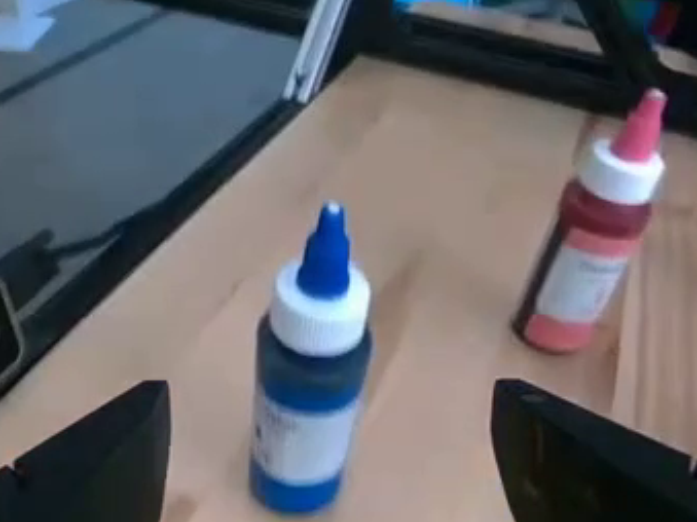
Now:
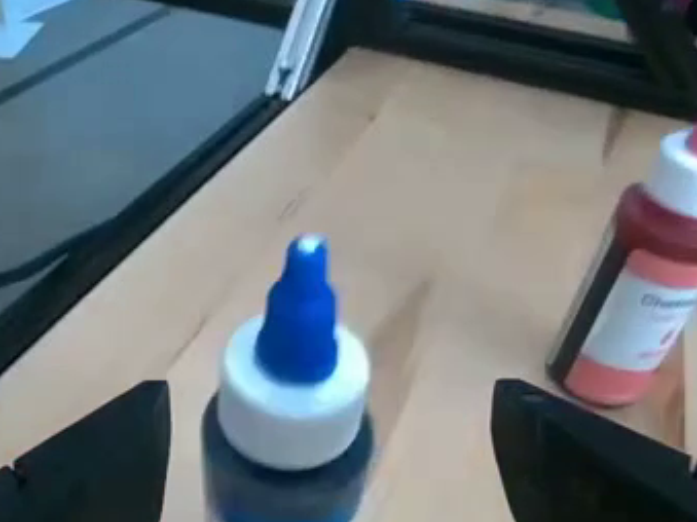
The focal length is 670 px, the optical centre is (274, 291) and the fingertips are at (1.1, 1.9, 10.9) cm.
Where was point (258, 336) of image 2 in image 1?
[299, 267]
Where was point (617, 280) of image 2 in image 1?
[560, 251]
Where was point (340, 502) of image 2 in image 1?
[349, 382]
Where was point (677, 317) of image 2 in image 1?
[607, 281]
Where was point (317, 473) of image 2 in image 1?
[334, 362]
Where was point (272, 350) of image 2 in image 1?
[308, 276]
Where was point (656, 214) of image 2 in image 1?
[589, 200]
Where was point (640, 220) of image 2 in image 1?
[577, 205]
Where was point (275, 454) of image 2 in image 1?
[306, 344]
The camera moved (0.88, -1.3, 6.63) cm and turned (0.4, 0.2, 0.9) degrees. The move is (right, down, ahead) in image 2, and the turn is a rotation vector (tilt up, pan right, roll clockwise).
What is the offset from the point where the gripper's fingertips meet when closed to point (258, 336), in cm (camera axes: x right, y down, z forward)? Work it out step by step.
Match in image 1: (299, 267)
Lens distortion: small
Without the rotation = (299, 267) rotated by (-0.4, -0.2, -0.9) degrees = (296, 271)
Disparity in y = 271 − 336 = -65 px
Pixels from centre = 271 − 291 = -20 px
Depth = (focal length × move down − pixels from centre × move ahead) / disparity = (670 × (-1.3) − (-20) × 6.63) / (-65) = (-871 − (-132.6)) / (-65) = -738.4 / (-65) = 11.4 cm
Right of the camera = (x − centre x) × depth / focal length = (258 − 274) × 11.4 / 670 = -0.3 cm
Down from the camera = (y − centre y) × depth / focal length = (336 − 291) × 11.4 / 670 = 0.8 cm
Offset = (right, down, depth) − fingertips = (-0.3, 0.8, 11.4) − (1.1, 1.9, 10.9) = (-1.4, -1.1, 0.5) cm
Would the fingertips close on that exact spot? maybe
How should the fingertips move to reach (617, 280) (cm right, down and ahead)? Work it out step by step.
Match in image 1: (560, 251)
Lens distortion: small
Without the rotation = (560, 251) rotated by (-0.4, -0.2, -0.9) degrees = (556, 251)
Disparity in x = 556 − 617 = -61 px
Pixels from centre = 556 − 274 = 282 px
Depth = (focal length × move right − pixels from centre × move ahead) / disparity = (670 × 0.88 − 282 × 6.63) / (-61) = (589.6 − 1869.66) / (-61) = -1280.06 / (-61) = 21.0 cm
Right of the camera ≈ 10.9 cm
Down from the camera ≈ -0.4 cm
Offset = (right, down, depth) − fingertips = (10.9, -0.4, 21.0) − (1.1, 1.9, 10.9) = (9.8, -2.3, 10.1) cm
Would the fingertips close on that exact spot? no
